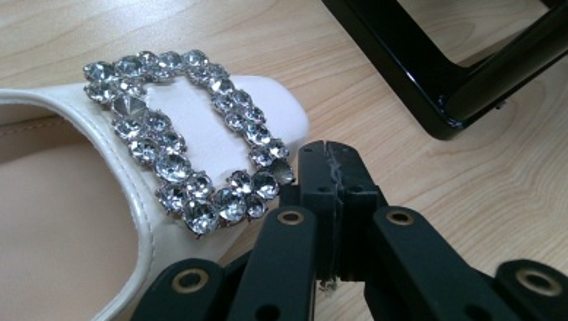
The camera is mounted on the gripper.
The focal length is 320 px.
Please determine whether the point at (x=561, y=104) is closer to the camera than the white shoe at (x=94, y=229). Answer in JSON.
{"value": false}
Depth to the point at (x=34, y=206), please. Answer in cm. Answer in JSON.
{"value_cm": 10.4}
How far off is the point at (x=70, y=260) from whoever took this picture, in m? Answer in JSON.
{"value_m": 0.101}
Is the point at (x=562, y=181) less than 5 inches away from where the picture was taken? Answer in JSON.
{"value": false}
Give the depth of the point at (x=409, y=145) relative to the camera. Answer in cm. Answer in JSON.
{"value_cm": 16.3}
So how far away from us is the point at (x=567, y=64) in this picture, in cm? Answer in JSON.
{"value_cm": 25.0}
